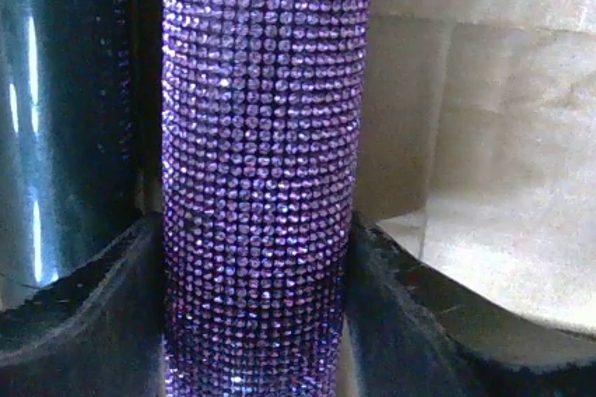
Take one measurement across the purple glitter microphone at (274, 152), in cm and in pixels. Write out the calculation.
Actual size ≈ 3.6 cm
Edges: (162, 151), (354, 154)
Apparent size = sqrt((354 - 162)^2 + (154 - 151)^2) = 192 px
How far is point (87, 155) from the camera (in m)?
0.123
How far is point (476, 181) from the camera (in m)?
0.143
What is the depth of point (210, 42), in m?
0.102
